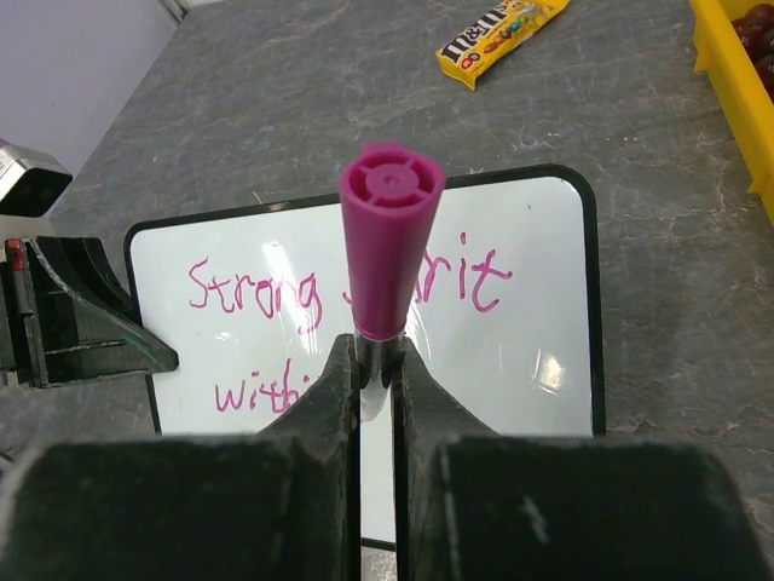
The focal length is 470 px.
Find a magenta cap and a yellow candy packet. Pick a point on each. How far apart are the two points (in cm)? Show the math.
Magenta cap: at (391, 188), depth ~ 5.8 cm
Yellow candy packet: at (514, 21), depth ~ 46.4 cm
Offset in the image plane ~ 28.5 cm
Depth offset = 46.4 - 5.8 = 40.6 cm
Straight-line distance = sqrt(offset in the image plane**2 + depth offset**2) = sqrt(28.5**2 + 40.6**2) = 49.6 cm
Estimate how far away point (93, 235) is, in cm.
59.1
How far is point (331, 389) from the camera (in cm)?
10.5
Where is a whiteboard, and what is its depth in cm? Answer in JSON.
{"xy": [243, 289], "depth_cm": 29.2}
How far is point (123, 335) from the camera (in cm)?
31.7
